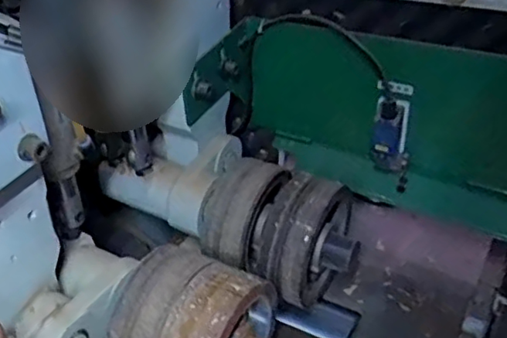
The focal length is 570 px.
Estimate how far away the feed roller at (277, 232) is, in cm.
63.2
